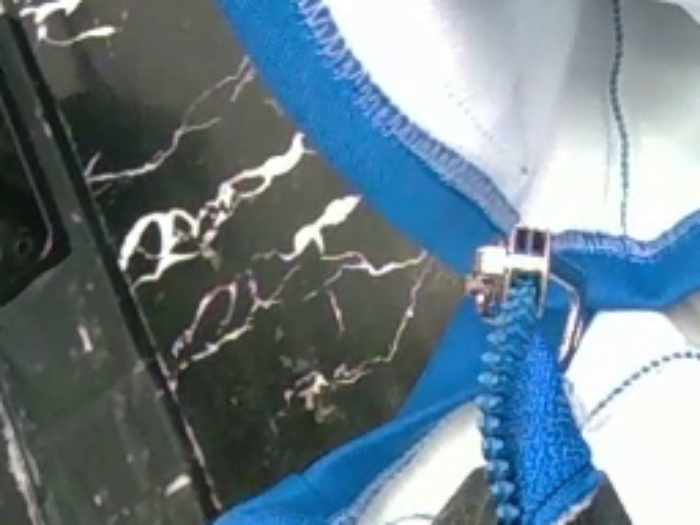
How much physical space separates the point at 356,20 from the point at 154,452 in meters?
0.297

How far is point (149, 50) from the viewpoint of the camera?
520 mm

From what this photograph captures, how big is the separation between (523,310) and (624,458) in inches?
7.32

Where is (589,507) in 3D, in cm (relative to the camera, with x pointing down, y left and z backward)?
(2.5, -2.4, -11.8)

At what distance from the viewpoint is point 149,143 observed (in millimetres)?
505

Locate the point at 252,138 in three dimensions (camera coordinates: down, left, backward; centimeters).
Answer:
(-4.7, 3.4, -47.8)

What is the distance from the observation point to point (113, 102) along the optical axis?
522mm

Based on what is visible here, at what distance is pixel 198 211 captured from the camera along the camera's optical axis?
18.99 inches

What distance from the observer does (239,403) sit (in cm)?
44.8

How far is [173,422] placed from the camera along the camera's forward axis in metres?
0.464

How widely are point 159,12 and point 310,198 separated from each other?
0.119 meters

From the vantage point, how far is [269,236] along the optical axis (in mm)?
461

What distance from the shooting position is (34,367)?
0.504 m

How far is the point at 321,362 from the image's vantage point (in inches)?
17.09

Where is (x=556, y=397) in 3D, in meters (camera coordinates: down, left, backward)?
(0.015, -0.023, -0.127)
